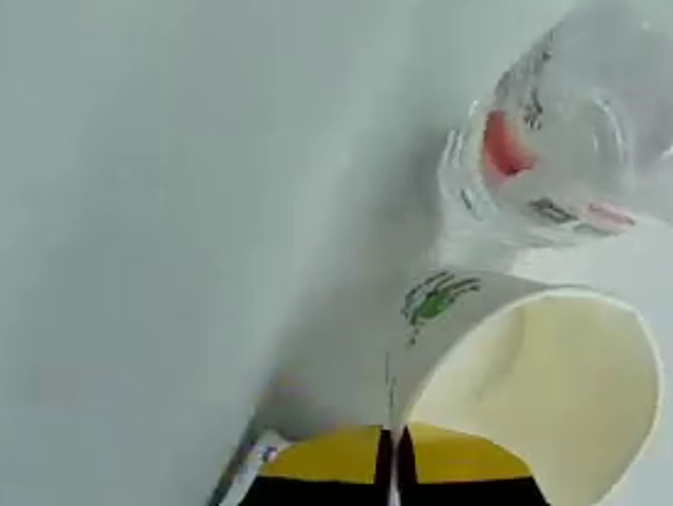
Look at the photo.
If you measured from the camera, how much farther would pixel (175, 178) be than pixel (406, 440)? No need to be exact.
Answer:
~9 cm
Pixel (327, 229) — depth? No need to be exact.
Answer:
~20 cm
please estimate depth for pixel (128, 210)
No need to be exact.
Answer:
~19 cm
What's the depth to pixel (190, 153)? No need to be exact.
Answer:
~20 cm
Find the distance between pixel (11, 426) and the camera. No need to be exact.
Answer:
~19 cm
